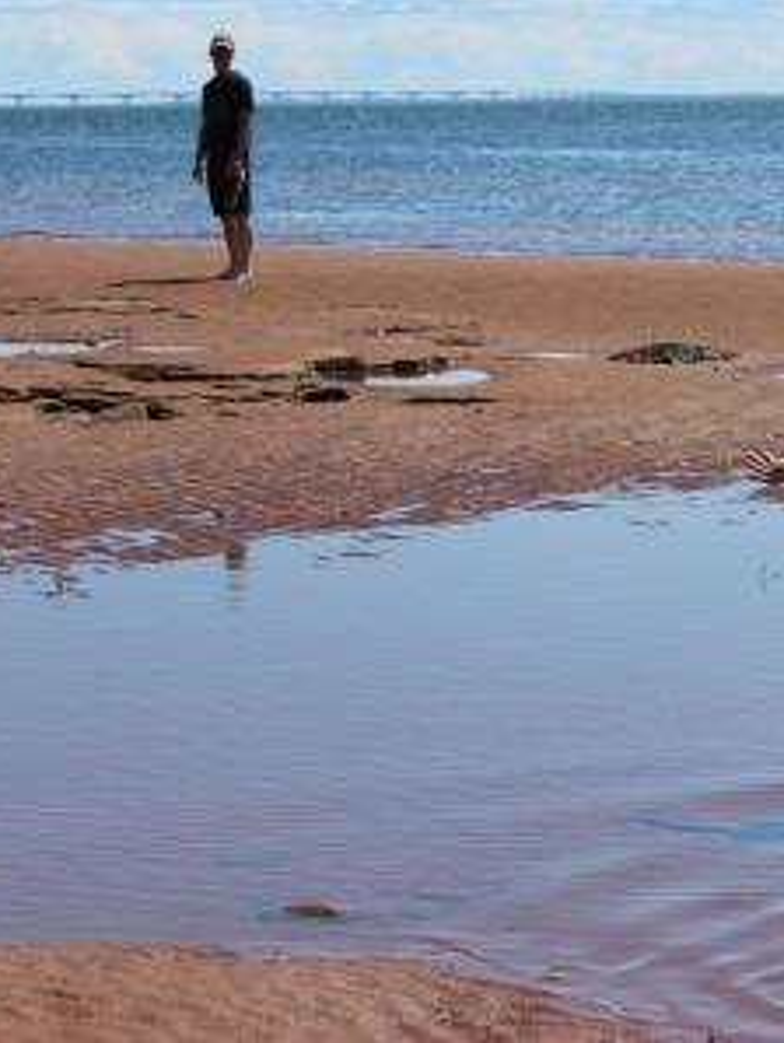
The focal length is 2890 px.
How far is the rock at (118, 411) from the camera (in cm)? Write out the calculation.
Opposite edges: (95, 416), (148, 414)
True size ~ 26.0 cm
Apparent size = sqrt((148 - 95)**2 + (416 - 414)**2) = 53 px
Depth = focal length * true size / apparent size = 2890 * 26.0 / 53 = 1417.7 cm
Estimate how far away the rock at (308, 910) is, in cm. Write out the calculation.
Opposite edges: (280, 908), (344, 913)
True size ~ 13.7 cm
Apparent size = sqrt((344 - 280)**2 + (913 - 908)**2) = 64 px
Depth = focal length * true size / apparent size = 2890 * 13.7 / 64 = 618.6 cm
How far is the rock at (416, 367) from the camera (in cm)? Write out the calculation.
Opposite edges: (389, 370), (451, 363)
True size ~ 34.9 cm
Apparent size = sqrt((451 - 389)**2 + (370 - 363)**2) = 62 px
Depth = focal length * true size / apparent size = 2890 * 34.9 / 62 = 1626.8 cm
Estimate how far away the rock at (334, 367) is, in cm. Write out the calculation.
Opposite edges: (306, 367), (369, 367)
True size ~ 34.9 cm
Apparent size = 369 - 306 = 63 px
Depth = focal length * true size / apparent size = 2890 * 34.9 / 63 = 1601.0 cm
